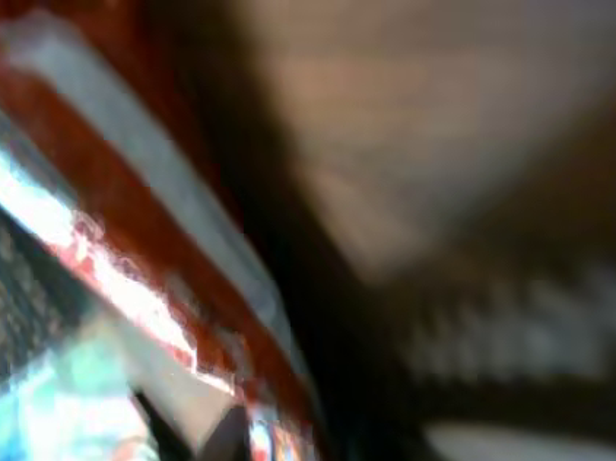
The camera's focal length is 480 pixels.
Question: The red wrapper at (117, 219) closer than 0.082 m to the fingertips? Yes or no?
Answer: yes

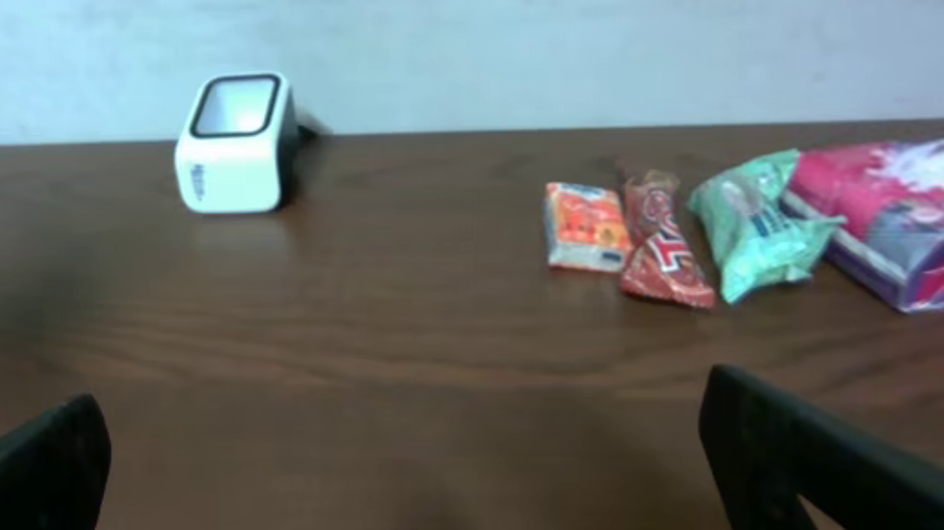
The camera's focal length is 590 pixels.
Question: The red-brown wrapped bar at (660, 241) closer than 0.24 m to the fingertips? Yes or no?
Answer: no

